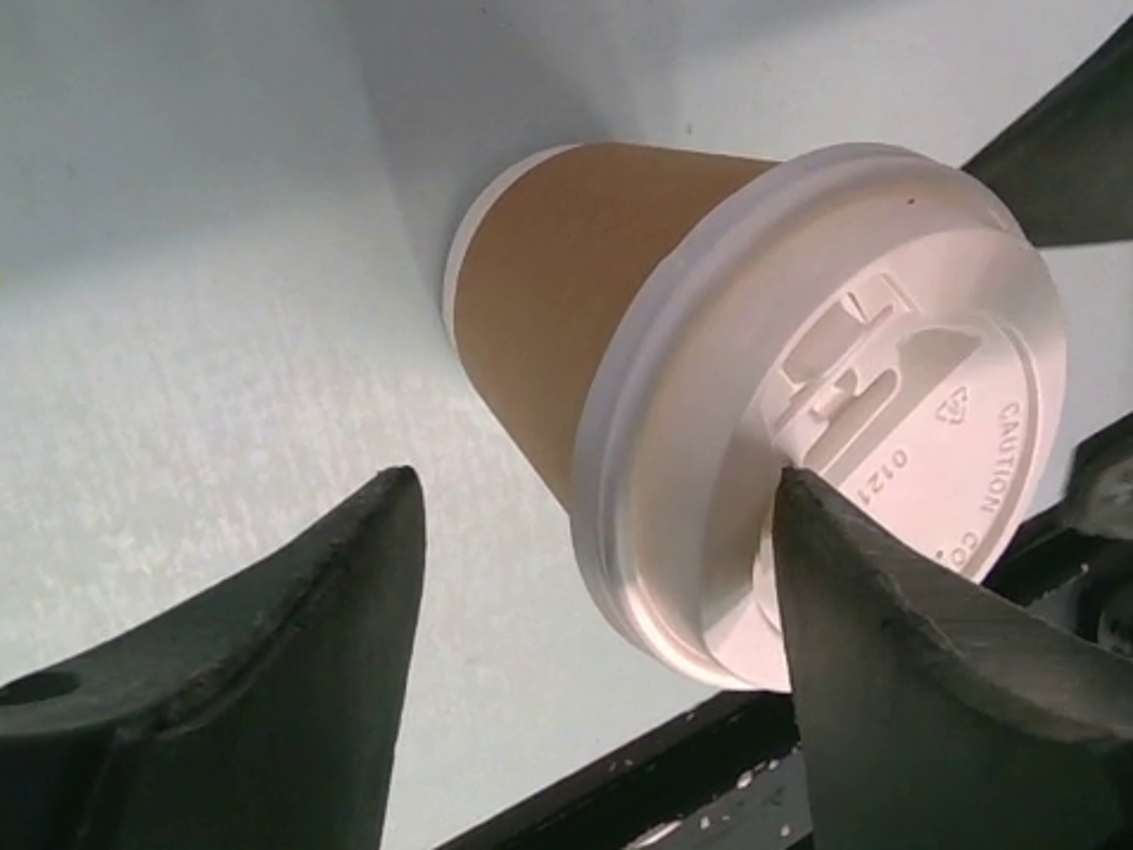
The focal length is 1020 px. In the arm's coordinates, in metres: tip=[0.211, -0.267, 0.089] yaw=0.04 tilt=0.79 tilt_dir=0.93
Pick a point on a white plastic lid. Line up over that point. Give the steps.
White plastic lid: pixel (834, 343)
Where the gripper would land: (595, 490)
Error right in the picture ≈ 0.023 m
Error up in the picture ≈ 0.024 m
Picture right, in the arm's axes = (cos(yaw), sin(yaw)) = (cos(0.04), sin(0.04)) = (0.999, 0.040)
Picture up, in the arm's axes = (-sin(yaw), cos(yaw)) = (-0.040, 0.999)
Move = error right × picture right + error up × picture up = 0.023 × (0.999, 0.040) + 0.024 × (-0.040, 0.999) = (0.022, 0.025) m
New position = tip + move = (0.211, -0.267) + (0.022, 0.025) = (0.233, -0.242) m
Length of the move = √(0.022² + 0.025²) = 0.033 m
Already lined up (within 0.02 m)? 0.033 ≥ 0.02, so no
